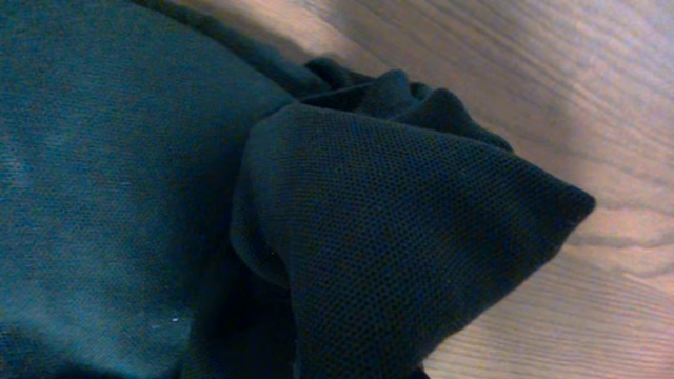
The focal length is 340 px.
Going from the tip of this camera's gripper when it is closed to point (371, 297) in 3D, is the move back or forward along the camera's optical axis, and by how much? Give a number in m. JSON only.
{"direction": "back", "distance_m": 0.031}

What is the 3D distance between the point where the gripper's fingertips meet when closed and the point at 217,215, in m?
0.05

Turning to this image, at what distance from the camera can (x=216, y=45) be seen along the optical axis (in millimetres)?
125

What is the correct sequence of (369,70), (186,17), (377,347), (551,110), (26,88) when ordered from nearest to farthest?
(377,347) < (26,88) < (186,17) < (369,70) < (551,110)

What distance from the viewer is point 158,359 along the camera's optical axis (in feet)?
0.41

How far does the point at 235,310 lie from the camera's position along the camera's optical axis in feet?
0.36

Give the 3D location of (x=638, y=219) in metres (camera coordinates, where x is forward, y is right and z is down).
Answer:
(0.226, 0.204, 0.021)

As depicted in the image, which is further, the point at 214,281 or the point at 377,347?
the point at 214,281

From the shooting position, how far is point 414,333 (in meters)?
0.06

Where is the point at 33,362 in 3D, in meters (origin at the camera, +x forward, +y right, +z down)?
(0.119, -0.105, 0.061)

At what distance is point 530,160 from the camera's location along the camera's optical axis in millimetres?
189

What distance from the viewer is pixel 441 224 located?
0.07 m

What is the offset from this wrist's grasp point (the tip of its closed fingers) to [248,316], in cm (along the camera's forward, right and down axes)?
(1.5, -2.7, 0.6)

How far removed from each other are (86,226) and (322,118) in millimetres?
83

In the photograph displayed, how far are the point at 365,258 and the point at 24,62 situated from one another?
11.6 centimetres

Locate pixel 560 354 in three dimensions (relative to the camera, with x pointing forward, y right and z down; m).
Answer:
(0.223, 0.149, 0.110)

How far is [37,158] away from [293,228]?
8.7 centimetres

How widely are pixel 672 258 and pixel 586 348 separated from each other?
9.4 cm

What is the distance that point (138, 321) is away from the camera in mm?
118

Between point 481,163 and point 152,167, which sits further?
point 152,167

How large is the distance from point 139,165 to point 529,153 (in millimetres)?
188

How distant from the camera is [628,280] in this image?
232mm

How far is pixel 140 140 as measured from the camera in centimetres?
10.8

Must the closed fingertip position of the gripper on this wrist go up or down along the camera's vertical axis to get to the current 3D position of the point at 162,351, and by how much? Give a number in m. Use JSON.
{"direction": "down", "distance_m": 0.025}

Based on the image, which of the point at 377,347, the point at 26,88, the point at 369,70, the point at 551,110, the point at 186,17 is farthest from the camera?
the point at 551,110
